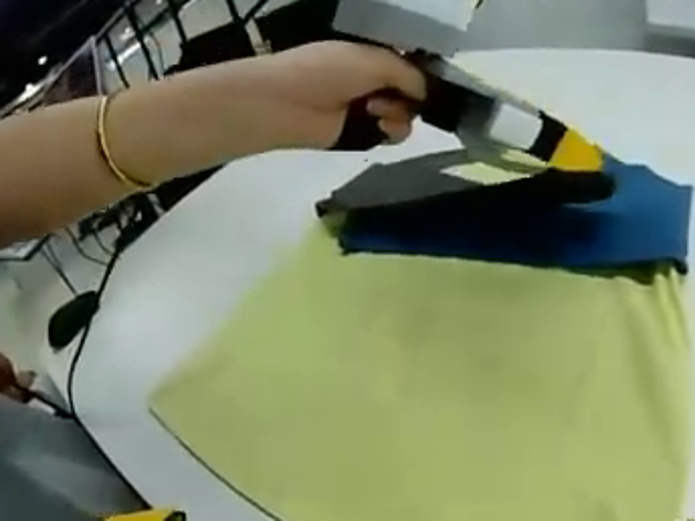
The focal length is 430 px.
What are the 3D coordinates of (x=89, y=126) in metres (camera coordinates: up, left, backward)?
(0.076, 0.140, -0.192)

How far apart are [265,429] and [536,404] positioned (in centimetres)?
16.8

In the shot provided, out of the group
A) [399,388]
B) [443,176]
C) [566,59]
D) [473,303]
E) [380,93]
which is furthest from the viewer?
[566,59]

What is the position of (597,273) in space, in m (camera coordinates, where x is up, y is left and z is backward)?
(-0.005, -0.173, -0.262)

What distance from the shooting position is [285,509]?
0.676ft

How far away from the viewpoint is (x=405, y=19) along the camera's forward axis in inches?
7.26

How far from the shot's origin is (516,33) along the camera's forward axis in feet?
7.50

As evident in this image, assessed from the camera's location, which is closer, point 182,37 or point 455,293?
point 455,293

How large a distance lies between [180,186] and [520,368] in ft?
9.29

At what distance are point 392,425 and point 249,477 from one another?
9.5cm

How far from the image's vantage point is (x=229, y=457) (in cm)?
24.9

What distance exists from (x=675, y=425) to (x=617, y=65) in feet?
2.72

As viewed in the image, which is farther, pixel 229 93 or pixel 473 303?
pixel 473 303

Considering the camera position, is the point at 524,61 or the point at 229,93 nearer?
the point at 229,93

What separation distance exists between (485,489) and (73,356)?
501mm

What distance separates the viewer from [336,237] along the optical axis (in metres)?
0.41

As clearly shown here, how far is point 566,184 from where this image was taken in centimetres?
24.1

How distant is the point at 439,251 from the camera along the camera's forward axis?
336 mm

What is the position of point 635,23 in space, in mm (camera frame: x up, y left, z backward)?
(1491, -1550, -1799)

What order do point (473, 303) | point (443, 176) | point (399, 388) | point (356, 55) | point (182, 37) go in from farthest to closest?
point (182, 37) > point (443, 176) > point (473, 303) > point (399, 388) > point (356, 55)

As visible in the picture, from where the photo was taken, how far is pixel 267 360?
1.012ft

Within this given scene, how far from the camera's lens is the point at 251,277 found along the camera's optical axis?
0.42 m

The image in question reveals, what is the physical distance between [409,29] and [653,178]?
296 millimetres
